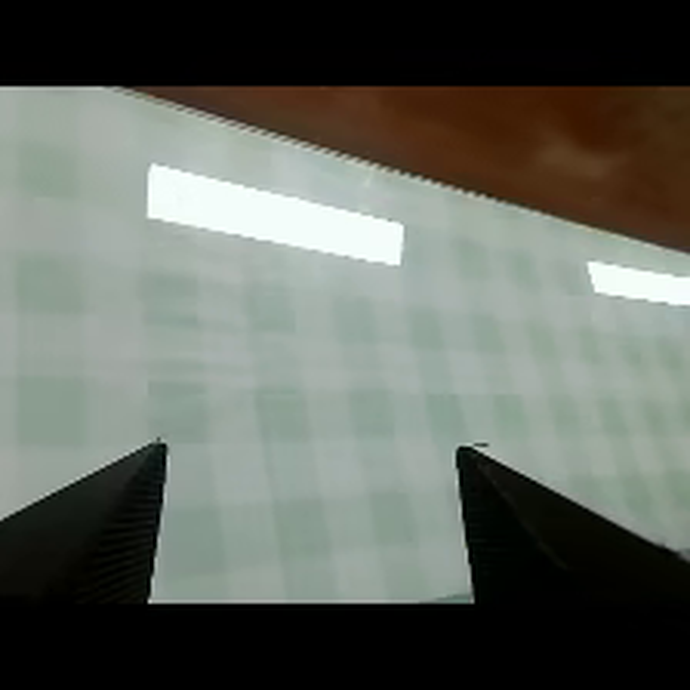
| camera depth of the spot at (454, 574) | 21.2 in |
| closer to camera (the spot at (423, 420) vs the spot at (559, 278)) | the spot at (423, 420) |
| spatial distance the spot at (214, 408) to the spot at (478, 435) | 9.5 in |
| the spot at (423, 420)–the spot at (358, 506) distance | 4.0 in |
| the spot at (60, 232) distance from the spot at (454, 574) | 14.1 in |
| depth order the spot at (358, 506) vs the spot at (478, 435) - farther | the spot at (478, 435) |
| distance camera to the spot at (60, 232) | 18.0 in |
